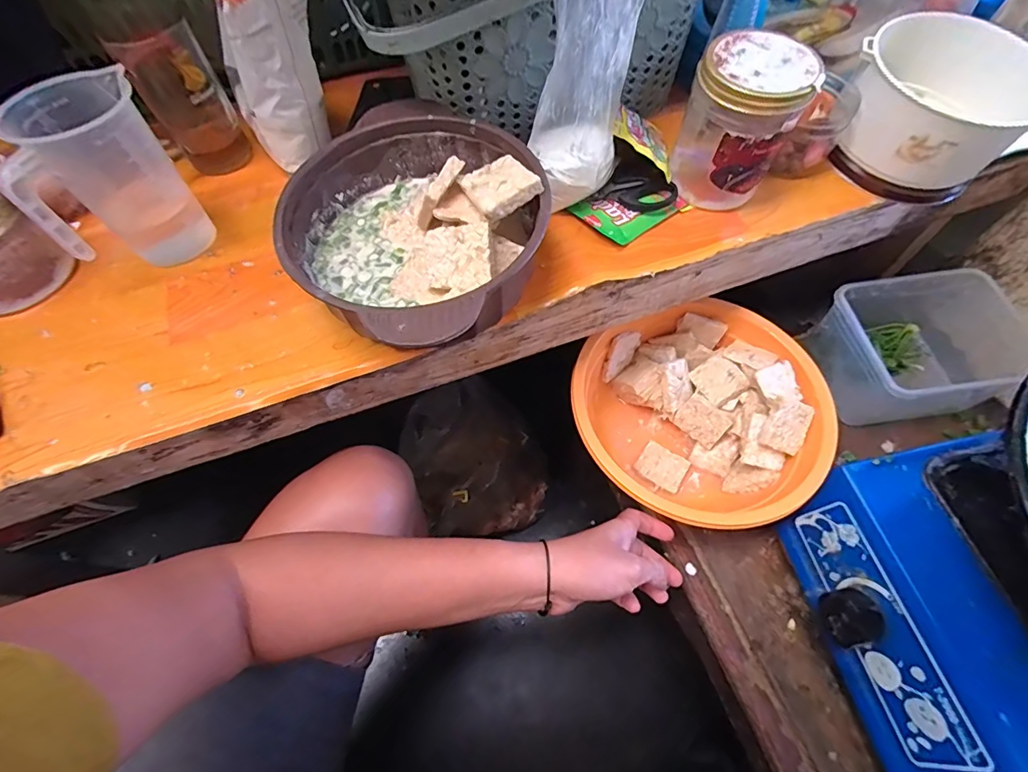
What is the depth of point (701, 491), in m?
0.481
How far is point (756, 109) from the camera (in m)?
0.363
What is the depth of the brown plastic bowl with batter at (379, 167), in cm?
37.8
